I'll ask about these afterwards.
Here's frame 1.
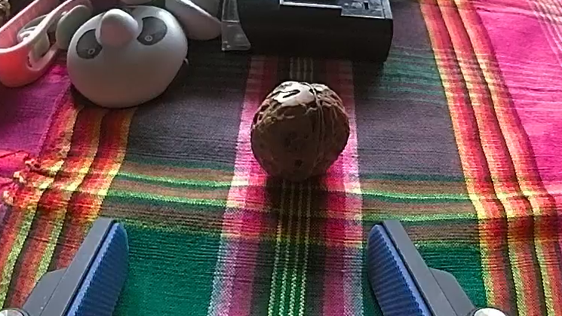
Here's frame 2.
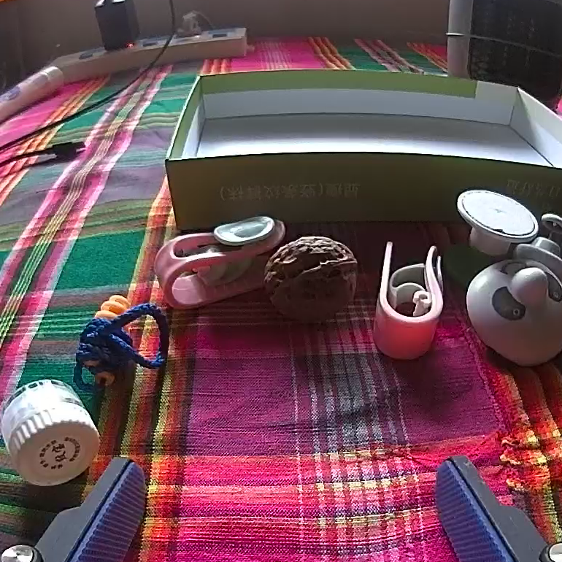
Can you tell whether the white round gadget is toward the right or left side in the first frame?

Left.

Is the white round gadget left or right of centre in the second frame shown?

Left.

